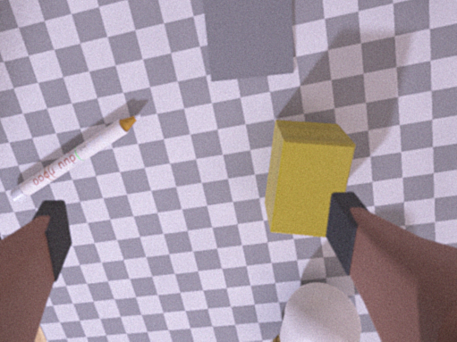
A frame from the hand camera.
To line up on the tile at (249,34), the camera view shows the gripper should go up.
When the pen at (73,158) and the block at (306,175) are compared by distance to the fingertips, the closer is the block.
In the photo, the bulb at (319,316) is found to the right of the gripper.
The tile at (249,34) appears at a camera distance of 9.1in.
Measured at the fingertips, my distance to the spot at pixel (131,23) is 6.0in.
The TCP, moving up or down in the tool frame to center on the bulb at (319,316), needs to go 5.3in down.
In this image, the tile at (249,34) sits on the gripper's right.
